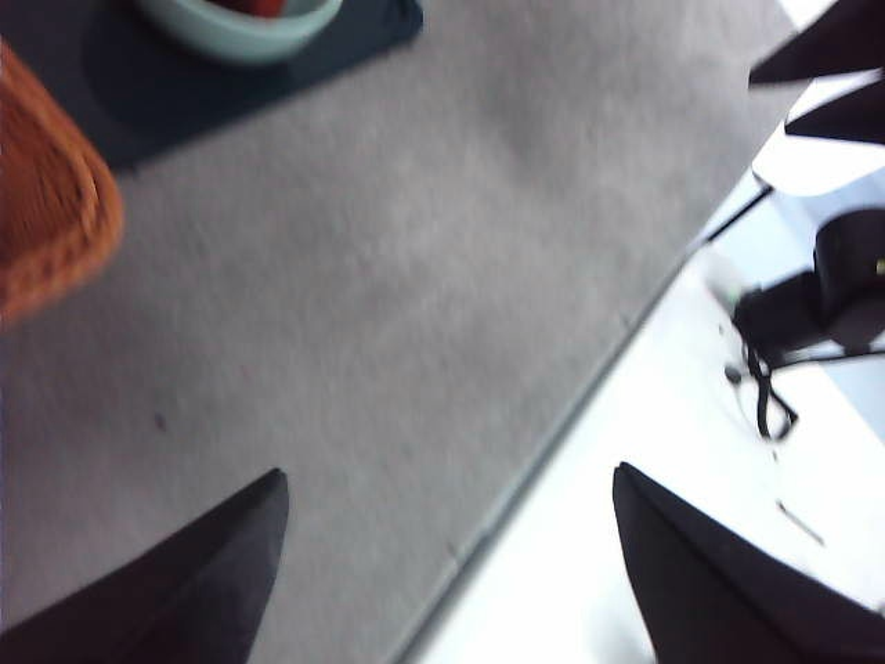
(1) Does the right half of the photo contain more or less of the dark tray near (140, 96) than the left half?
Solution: less
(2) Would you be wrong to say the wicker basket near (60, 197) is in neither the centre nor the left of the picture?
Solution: yes
